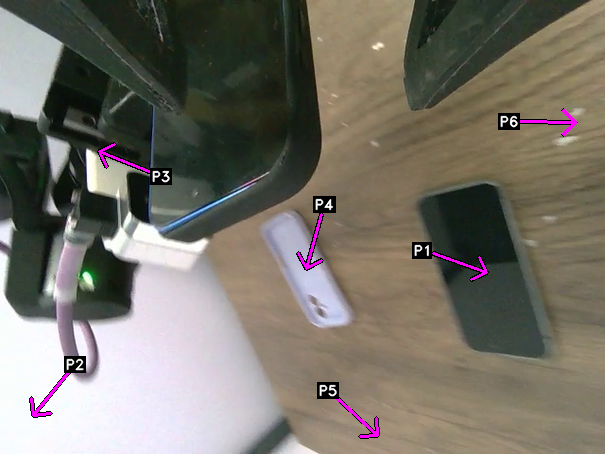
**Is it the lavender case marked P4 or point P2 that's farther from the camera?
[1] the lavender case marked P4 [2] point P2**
2

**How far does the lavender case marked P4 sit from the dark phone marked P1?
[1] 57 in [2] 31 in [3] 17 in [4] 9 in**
4

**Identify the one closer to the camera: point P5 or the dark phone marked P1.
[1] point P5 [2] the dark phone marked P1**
2

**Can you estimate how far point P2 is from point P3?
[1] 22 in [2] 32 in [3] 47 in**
1

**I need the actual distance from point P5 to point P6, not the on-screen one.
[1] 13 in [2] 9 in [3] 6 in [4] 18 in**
4

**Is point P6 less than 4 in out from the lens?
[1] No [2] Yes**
1

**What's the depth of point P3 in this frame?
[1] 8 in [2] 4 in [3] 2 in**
1

